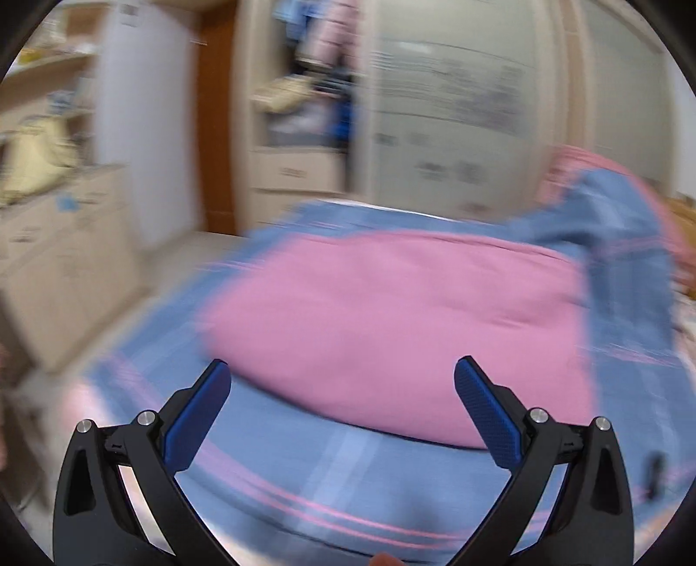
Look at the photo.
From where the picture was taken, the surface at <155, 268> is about 147.6 cm away.
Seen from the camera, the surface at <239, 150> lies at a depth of 106.3 cm.
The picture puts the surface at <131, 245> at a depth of 100.7 cm.
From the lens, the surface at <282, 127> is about 108.1 cm away.
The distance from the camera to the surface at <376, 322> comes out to 31.7 cm.
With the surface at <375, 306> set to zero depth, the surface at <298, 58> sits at 74.5 cm.
